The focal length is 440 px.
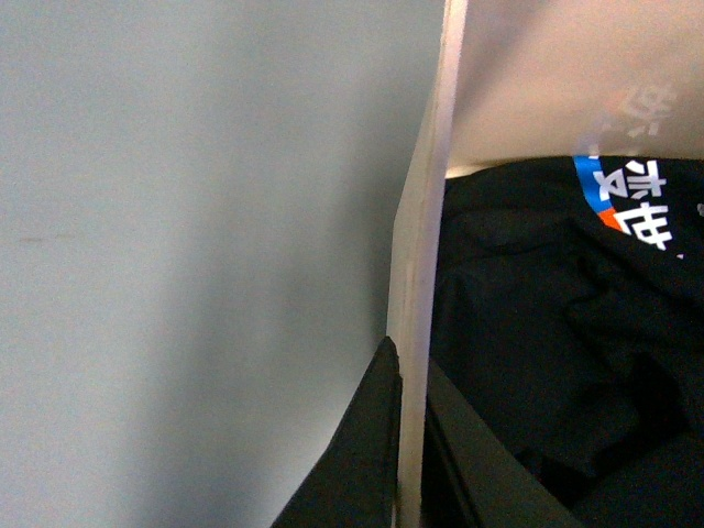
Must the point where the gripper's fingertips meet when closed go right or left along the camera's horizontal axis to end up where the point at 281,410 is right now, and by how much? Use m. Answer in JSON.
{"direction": "left", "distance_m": 0.051}

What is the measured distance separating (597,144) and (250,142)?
0.700 feet

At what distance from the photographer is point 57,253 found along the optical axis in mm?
279

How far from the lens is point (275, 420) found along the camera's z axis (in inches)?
9.92

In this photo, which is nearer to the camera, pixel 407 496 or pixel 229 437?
pixel 407 496

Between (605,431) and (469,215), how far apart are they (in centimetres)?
13.0

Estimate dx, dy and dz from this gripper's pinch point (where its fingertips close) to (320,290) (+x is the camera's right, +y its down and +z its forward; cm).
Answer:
(-2.9, -0.6, 16.8)

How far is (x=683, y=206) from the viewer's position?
241 millimetres

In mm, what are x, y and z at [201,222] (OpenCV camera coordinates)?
(-97, -31, 285)

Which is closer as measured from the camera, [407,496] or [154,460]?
[407,496]

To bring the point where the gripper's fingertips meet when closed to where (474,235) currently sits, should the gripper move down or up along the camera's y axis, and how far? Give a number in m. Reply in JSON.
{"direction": "up", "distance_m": 0.037}

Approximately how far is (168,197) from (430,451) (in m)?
0.268

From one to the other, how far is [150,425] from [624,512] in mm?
253

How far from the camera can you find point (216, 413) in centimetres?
25.5

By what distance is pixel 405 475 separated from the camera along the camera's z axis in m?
0.073

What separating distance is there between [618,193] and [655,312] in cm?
6.8

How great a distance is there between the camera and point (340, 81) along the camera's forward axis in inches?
12.32

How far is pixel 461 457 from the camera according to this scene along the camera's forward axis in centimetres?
6.5

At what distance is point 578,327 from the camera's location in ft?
0.773

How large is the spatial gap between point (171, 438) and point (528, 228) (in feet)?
0.766

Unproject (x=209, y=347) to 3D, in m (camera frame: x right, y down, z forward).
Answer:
(-0.086, 0.046, 0.265)

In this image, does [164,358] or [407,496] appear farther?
[164,358]

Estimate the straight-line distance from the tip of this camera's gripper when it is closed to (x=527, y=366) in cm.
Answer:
15.6

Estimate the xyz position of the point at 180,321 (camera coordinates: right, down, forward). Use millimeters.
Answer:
(-105, 32, 270)

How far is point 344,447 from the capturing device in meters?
0.066
